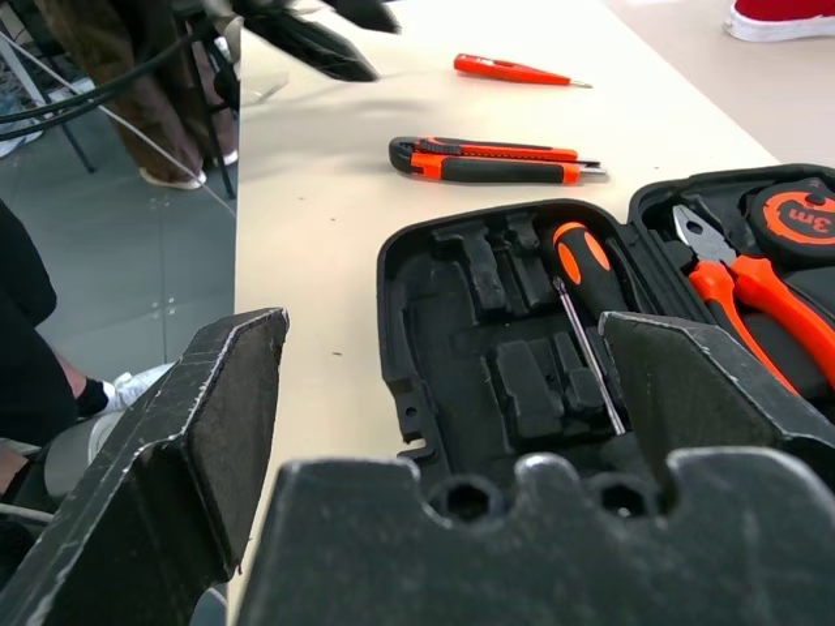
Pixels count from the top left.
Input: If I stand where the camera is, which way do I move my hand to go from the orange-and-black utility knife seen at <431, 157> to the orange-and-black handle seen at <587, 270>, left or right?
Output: Right
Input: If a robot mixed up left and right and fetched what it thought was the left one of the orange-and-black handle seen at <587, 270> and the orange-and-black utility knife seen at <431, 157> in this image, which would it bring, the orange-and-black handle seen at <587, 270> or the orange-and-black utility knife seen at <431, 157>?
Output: The orange-and-black handle
